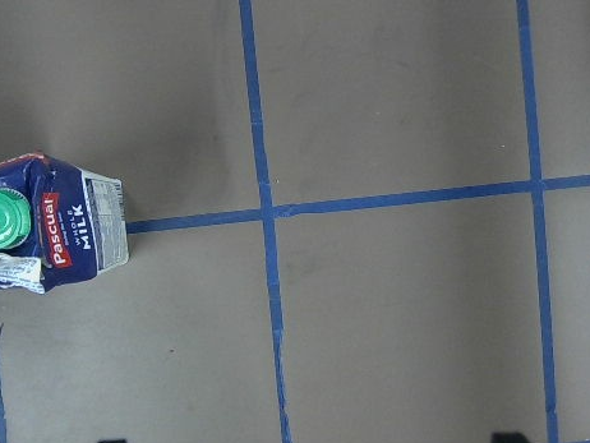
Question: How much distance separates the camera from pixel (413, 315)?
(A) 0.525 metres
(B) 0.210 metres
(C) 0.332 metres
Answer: (A)

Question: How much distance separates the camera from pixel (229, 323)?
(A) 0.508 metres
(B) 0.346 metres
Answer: (A)

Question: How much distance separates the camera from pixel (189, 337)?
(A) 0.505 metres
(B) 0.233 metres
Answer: (A)

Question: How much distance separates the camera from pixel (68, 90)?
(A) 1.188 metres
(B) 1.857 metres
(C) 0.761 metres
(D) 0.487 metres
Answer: (D)

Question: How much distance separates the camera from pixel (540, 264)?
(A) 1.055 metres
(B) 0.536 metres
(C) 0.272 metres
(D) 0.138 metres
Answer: (B)

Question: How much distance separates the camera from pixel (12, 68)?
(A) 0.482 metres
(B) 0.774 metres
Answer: (A)

